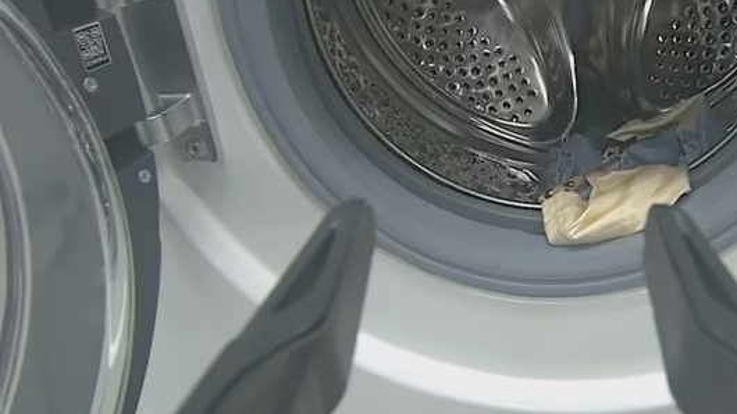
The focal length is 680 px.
**Question:** Has point (205,247) got more than 70 cm of space between it and the camera?
**Answer:** no

**Question:** Give me the range from the camera to point (734,207). I need it in cm. Number only.
**Answer:** 35.1

**Question:** What's the range from the camera to point (552,259), in cm? Number only.
**Answer:** 43.1

**Question:** Give the depth of point (89,28) relative to the camera. I need it in cm. Number only.
**Answer:** 37.0

**Question:** Let me know the depth of point (701,95). I need it in cm. Number only.
**Answer:** 37.1

**Question:** How far does point (672,175) lie from the point of view of this shot, in cm? Number only.
**Answer:** 39.5

